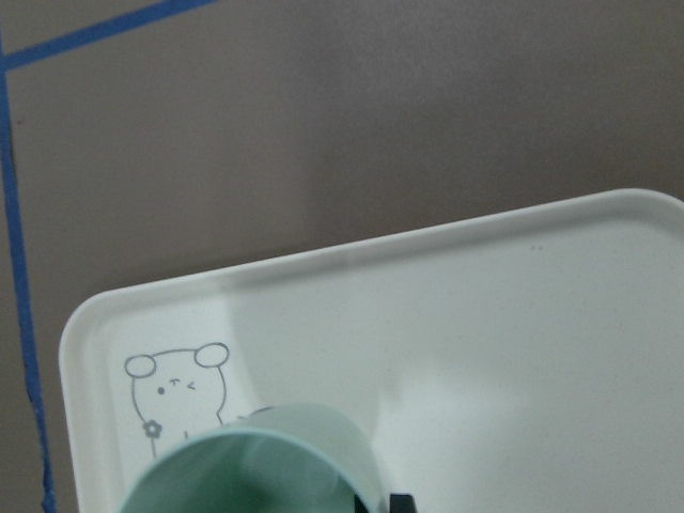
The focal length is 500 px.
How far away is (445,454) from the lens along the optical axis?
0.739ft

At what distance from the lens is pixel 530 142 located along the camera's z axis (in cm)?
22.3

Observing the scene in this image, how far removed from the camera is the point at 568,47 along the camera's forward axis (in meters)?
0.221

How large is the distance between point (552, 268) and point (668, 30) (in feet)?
0.373

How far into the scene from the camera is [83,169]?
0.905ft

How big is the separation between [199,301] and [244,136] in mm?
88

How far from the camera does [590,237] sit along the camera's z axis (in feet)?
0.702

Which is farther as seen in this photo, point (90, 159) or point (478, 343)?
point (90, 159)

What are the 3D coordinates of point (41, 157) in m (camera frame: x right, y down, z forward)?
(-0.172, -0.056, 0.283)

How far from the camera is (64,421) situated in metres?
0.274

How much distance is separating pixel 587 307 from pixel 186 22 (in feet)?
0.800

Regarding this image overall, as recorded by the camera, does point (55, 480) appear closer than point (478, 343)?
No

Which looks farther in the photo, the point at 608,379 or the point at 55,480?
the point at 55,480

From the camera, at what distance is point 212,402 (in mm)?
252

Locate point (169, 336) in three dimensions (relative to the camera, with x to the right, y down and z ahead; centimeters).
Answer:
(-8.9, 4.2, 25.8)

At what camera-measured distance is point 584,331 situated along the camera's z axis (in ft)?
0.700

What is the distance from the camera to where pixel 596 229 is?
213 mm

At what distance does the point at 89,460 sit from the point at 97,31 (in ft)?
0.770

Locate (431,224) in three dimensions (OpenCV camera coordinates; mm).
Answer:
(42, -14, 233)

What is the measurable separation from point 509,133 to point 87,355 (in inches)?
9.52

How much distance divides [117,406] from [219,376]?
6.2cm
